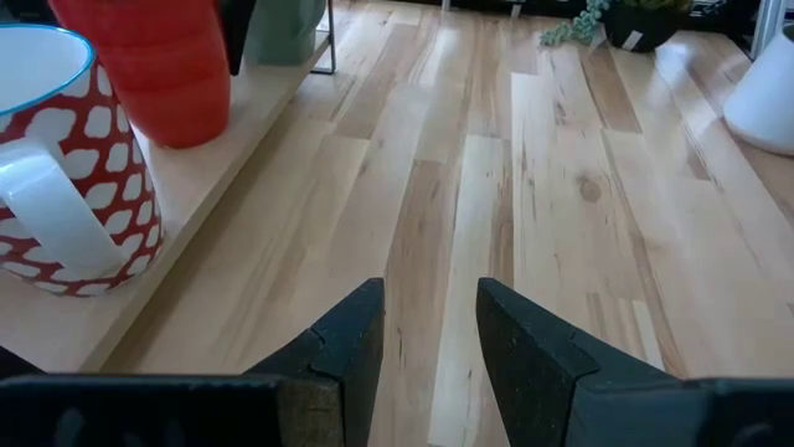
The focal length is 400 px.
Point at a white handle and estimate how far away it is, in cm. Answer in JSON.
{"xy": [40, 194], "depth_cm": 13.1}
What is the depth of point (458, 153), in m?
0.369
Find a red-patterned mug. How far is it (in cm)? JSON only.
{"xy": [81, 229], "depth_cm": 14.4}
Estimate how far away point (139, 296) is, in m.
0.207
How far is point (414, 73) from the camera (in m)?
0.472
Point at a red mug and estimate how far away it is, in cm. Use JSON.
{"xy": [155, 37], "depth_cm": 22.5}
